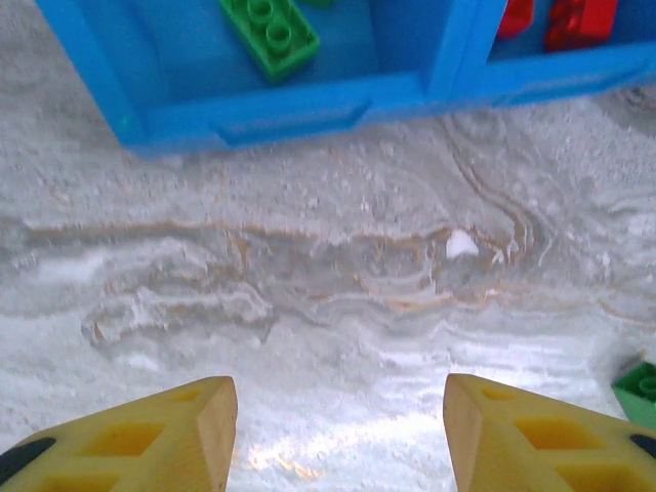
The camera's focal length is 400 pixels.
### Setting something down next to the small green brick seen at (281, 41) but not between the small green brick seen at (281, 41) and the red lego seen at (581, 23), which side of the small green brick seen at (281, 41) should it go, left or right?
Left.

### Seen through the front of a slide of this image, which side holds the red lego seen at (581, 23), left or right?
Right.

